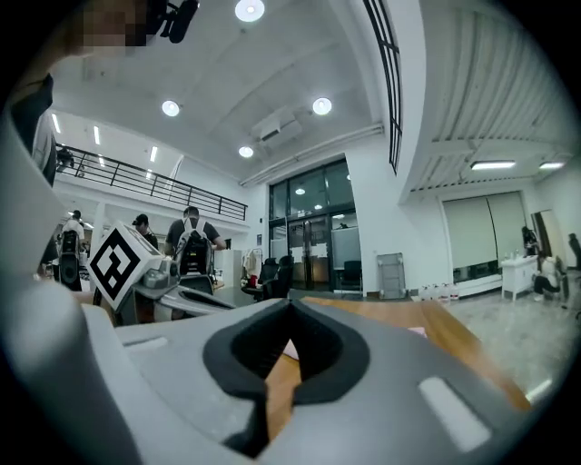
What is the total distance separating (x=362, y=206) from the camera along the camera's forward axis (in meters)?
3.73

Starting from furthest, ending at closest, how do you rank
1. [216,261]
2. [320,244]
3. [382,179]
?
1. [216,261]
2. [320,244]
3. [382,179]

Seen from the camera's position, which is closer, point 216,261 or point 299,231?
point 299,231

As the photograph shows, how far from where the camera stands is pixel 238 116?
3.96 metres

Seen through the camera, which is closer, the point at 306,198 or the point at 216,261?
the point at 306,198

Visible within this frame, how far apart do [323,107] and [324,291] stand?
556.8cm

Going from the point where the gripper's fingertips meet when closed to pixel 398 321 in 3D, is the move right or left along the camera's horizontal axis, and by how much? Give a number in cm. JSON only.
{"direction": "right", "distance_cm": 53.4}

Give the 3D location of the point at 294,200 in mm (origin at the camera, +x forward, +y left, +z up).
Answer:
(5597, -140, 1348)

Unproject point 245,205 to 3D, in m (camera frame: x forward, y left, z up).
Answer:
(6.441, 2.230, 1.319)

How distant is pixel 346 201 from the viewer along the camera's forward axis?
14.313 ft

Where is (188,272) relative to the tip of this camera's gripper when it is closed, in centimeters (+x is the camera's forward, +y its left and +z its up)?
(97.0, 95.2, -32.2)

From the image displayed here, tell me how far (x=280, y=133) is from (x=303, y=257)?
4.51 meters

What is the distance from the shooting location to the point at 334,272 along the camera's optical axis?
4.23 metres

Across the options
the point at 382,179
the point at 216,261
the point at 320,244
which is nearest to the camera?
the point at 382,179

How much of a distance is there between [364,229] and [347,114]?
3992mm

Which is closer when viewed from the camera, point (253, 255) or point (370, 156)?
point (370, 156)

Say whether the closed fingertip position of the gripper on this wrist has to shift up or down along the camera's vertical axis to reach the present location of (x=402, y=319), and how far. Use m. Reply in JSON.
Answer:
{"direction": "down", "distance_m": 0.389}

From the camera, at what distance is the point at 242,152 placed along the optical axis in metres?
4.56

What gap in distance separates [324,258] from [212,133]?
659.8cm

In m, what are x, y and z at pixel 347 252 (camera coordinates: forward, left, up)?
(4.130, -1.770, -0.612)

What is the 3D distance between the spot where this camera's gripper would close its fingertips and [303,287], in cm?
502.5

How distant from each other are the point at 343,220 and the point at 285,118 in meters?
3.90

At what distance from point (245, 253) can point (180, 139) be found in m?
5.57

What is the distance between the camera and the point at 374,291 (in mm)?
3165

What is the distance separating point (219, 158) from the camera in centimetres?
533.2

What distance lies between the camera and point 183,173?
422.7 cm

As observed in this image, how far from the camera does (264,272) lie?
3.16 metres
